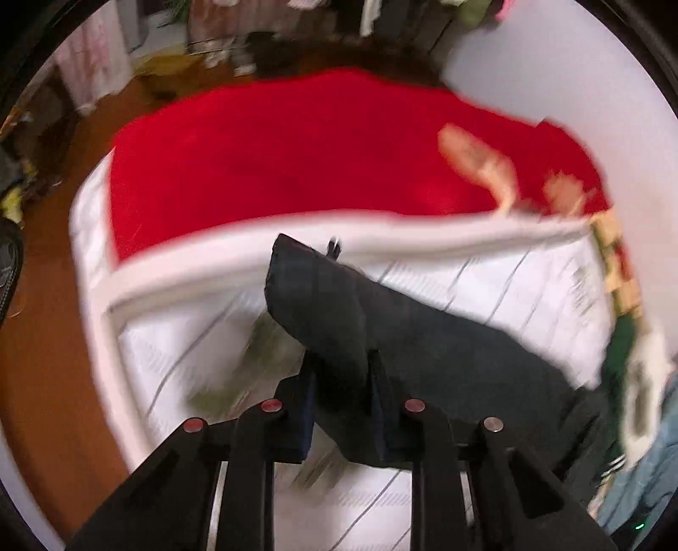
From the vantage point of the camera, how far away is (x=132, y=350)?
14.3cm

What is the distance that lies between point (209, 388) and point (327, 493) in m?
0.12

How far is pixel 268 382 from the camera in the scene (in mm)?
168

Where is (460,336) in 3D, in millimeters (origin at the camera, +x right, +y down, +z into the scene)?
(110, 40, 213)

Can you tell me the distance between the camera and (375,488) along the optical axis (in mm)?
173

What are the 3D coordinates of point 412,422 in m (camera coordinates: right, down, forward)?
(0.024, 0.042, 0.073)

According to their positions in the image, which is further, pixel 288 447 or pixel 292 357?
pixel 292 357

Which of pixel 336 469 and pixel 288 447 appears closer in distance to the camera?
pixel 288 447

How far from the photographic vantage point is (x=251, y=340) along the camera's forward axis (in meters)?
0.17

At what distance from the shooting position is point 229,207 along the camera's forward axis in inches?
8.17

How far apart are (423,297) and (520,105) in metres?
1.56

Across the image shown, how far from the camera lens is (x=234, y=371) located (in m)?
0.16

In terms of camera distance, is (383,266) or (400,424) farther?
(383,266)

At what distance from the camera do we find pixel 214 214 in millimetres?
203

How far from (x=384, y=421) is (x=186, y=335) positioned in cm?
14.7

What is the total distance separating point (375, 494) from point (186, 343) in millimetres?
197

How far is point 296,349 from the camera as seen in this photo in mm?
180

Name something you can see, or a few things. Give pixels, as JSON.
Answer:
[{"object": "red blanket", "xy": [305, 148]}, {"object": "black jacket", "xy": [406, 334]}, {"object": "bed", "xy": [487, 279]}, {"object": "brown floor", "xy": [46, 347]}]
